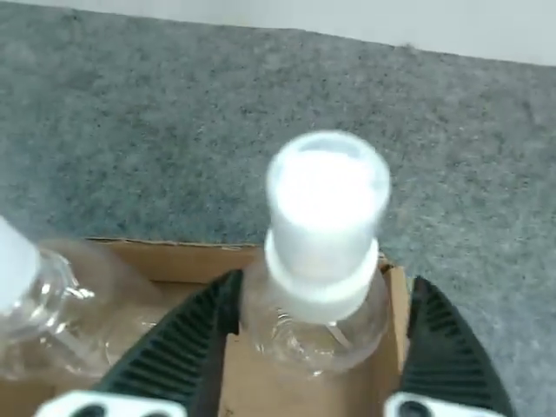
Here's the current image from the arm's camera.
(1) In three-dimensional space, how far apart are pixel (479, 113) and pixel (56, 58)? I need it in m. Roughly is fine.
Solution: Approximately 0.28m.
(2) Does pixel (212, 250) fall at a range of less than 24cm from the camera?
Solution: Yep.
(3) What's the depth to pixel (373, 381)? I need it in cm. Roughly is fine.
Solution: Approximately 17cm.
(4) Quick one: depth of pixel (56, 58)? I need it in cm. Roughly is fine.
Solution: Approximately 26cm.
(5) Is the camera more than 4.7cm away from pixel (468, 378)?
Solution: Yep.
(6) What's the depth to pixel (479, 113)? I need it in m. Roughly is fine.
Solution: Approximately 0.24m.
